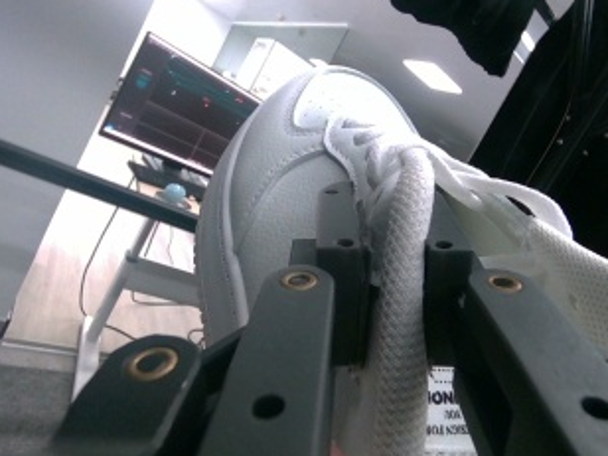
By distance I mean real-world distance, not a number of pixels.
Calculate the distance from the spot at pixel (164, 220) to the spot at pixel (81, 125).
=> Around 58 cm.
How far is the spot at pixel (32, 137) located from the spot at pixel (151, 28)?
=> Around 47 cm.
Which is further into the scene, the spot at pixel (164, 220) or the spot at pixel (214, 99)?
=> The spot at pixel (214, 99).
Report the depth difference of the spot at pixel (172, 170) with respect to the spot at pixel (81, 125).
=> Around 21 cm.
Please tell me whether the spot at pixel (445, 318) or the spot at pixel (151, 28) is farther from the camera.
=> The spot at pixel (151, 28).
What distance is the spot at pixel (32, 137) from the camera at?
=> Around 134 cm.
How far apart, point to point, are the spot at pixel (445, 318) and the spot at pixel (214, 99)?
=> Around 157 cm.
